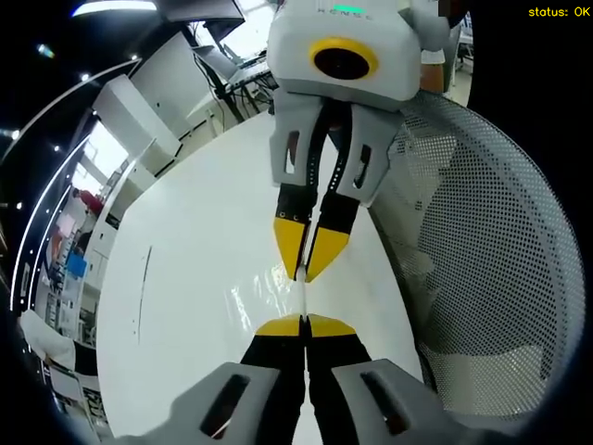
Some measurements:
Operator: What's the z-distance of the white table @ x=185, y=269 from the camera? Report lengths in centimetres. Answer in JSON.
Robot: {"answer_cm": 35.9}
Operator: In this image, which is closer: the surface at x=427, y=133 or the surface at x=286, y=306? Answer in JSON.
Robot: {"answer": "surface at x=427, y=133"}
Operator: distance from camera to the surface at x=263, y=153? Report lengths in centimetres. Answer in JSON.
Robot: {"answer_cm": 46.9}
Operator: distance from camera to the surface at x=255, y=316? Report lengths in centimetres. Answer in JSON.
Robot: {"answer_cm": 25.3}
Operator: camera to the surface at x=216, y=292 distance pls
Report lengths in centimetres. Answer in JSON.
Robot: {"answer_cm": 30.0}
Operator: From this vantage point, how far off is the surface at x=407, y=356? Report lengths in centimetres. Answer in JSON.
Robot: {"answer_cm": 16.0}
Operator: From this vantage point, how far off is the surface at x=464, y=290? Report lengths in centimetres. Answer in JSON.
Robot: {"answer_cm": 15.3}
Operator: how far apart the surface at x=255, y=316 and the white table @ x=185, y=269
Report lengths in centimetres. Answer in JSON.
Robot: {"answer_cm": 21.3}
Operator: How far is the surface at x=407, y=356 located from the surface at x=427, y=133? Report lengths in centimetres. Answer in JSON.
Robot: {"answer_cm": 25.4}
